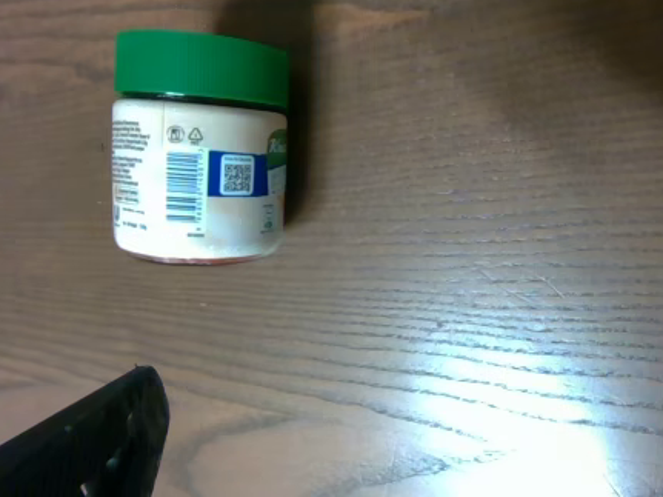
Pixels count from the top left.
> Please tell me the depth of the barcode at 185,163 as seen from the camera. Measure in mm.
176 mm
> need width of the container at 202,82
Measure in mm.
62 mm
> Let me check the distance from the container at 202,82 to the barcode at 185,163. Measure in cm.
2.9 cm
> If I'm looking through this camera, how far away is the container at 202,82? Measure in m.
0.175 m
